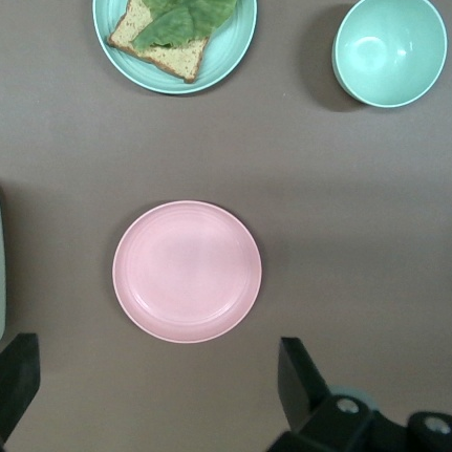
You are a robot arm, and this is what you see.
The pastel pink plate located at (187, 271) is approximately 20.1 cm in width.
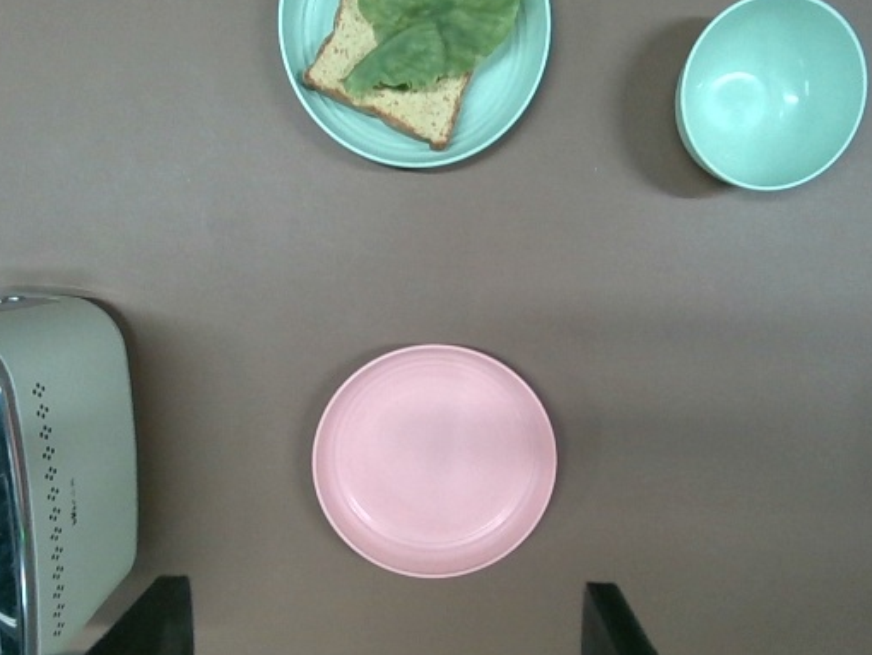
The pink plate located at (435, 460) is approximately 20.1 cm in width.
